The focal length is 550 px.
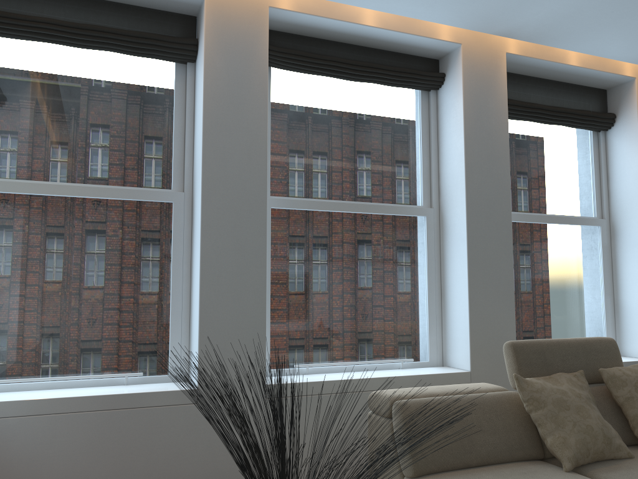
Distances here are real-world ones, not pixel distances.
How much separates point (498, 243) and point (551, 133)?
1.39m

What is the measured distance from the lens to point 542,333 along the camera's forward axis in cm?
445

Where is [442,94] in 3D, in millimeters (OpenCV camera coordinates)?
(937, -1103, 4207)

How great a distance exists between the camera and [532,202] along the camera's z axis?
180 inches

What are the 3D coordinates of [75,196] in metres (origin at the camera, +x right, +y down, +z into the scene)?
(-1.44, -0.26, 3.26)

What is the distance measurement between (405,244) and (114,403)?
222 cm

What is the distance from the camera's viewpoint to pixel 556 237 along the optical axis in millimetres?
4593

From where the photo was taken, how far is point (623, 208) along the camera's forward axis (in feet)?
15.4

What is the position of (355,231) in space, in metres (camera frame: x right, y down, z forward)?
(0.26, -0.06, 3.92)

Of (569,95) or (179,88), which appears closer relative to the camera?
(179,88)

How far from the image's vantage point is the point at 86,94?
338 centimetres

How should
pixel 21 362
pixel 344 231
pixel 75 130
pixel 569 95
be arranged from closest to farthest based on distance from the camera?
pixel 21 362, pixel 75 130, pixel 344 231, pixel 569 95

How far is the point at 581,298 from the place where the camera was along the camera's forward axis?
4628mm

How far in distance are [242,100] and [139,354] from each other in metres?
1.65

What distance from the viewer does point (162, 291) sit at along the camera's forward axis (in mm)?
3401

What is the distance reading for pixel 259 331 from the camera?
3.26 meters

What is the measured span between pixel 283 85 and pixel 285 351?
5.99 feet

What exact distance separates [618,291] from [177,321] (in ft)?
12.0

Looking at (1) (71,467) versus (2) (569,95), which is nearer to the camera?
(1) (71,467)

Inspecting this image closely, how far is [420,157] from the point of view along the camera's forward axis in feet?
13.8

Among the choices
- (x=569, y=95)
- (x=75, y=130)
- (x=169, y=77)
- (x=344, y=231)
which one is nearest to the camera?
(x=75, y=130)

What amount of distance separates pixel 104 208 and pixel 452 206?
2.37 meters

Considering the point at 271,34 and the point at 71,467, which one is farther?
the point at 271,34
